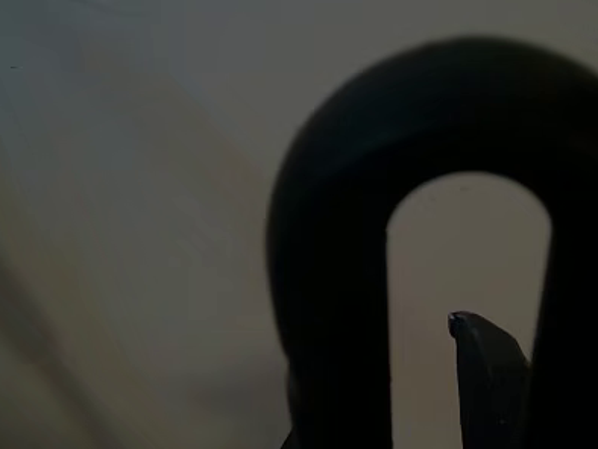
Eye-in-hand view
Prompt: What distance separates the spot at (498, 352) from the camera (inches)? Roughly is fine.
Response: 4 in

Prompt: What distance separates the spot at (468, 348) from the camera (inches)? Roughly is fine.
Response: 4 in

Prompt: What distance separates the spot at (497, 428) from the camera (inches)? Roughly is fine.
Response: 3 in

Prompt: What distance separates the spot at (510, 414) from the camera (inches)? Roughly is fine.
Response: 3 in

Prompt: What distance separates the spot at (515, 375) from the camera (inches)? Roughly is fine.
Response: 3 in

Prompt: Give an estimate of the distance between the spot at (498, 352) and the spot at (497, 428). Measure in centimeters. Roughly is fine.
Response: 2 cm

